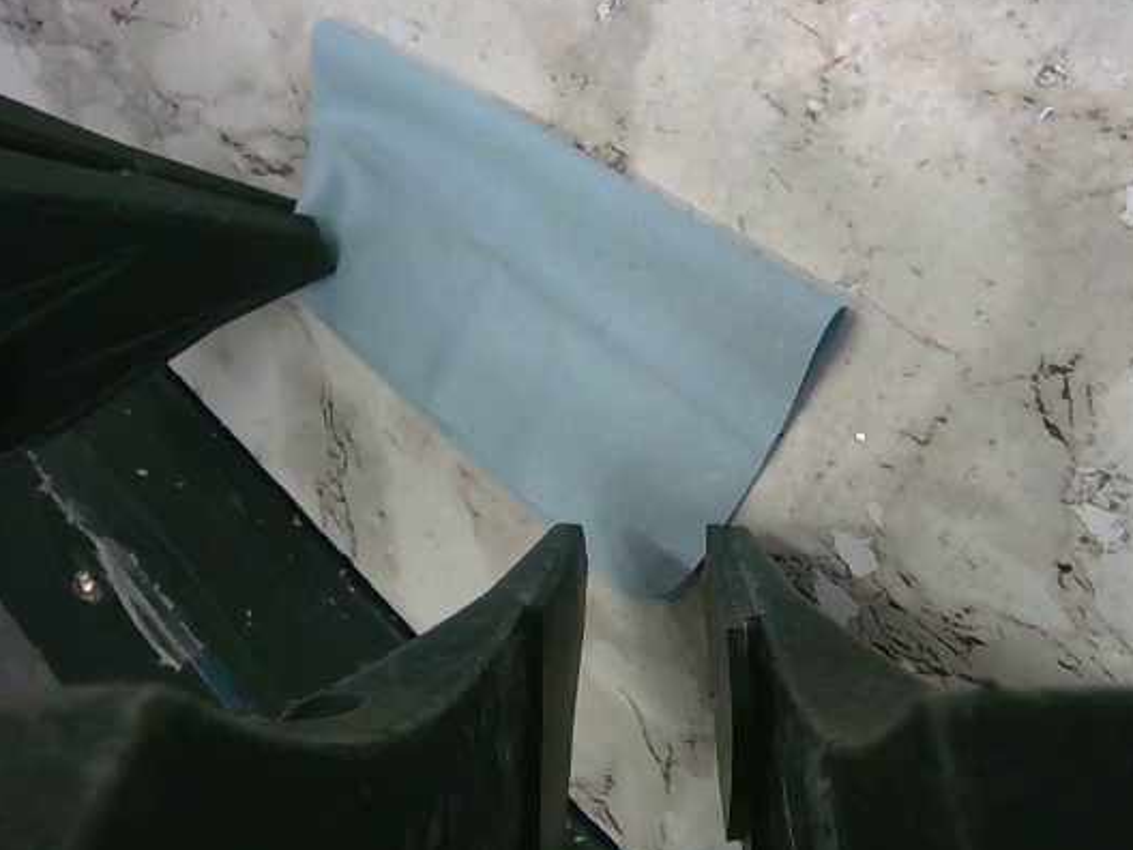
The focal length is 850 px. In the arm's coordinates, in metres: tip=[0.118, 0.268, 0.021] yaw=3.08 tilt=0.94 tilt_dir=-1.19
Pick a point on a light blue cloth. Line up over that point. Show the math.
Light blue cloth: at (606, 348)
Where the gripper would land: (675, 532)
Gap right in the picture ≈ -0.014 m
Gap up in the picture ≈ 0.034 m
Picture right, in the arm's axes = (cos(yaw), sin(yaw)) = (cos(3.08), sin(3.08)) = (-0.998, 0.062)
Picture up, in the arm's axes = (-sin(yaw), cos(yaw)) = (-0.062, -0.998)
Move = gap right × picture right + gap up × picture up = -0.014 × (-0.998, 0.062) + 0.034 × (-0.062, -0.998) = (0.012, -0.035) m
Goal = tip + move = (0.118, 0.268) + (0.012, -0.035) = (0.130, 0.233) m
Length of the move = √(0.012² + (-0.035)²) = 0.037 m
Already lined up (within 0.02 m)? 0.037 ≥ 0.02, so no
